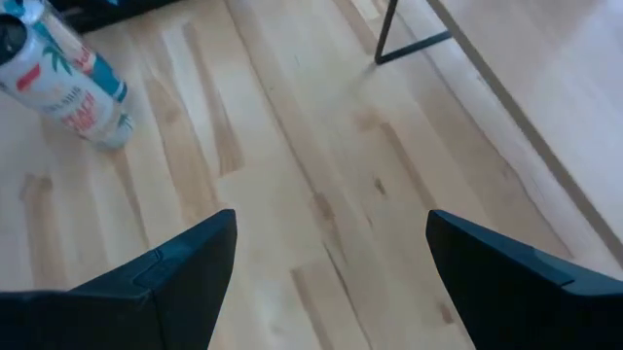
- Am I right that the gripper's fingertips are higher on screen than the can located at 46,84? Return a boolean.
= False
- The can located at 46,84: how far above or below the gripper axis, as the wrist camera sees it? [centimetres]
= 3.3 up
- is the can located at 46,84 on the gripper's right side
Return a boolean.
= False
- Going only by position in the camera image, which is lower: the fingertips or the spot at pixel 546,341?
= The spot at pixel 546,341
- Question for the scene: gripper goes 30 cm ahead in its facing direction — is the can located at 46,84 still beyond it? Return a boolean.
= False
